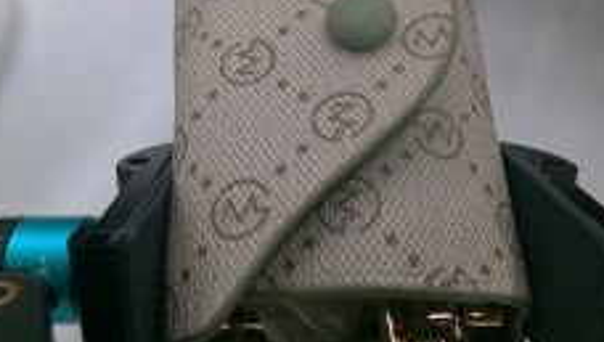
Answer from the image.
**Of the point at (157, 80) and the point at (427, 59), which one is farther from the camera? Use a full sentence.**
Out of the point at (427, 59) and the point at (157, 80), the one further from the camera is the point at (157, 80).

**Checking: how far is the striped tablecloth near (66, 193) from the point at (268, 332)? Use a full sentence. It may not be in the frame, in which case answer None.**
None

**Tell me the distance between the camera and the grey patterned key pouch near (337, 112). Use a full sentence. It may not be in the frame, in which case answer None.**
The camera is separated from the grey patterned key pouch near (337, 112) by 3.6 inches.

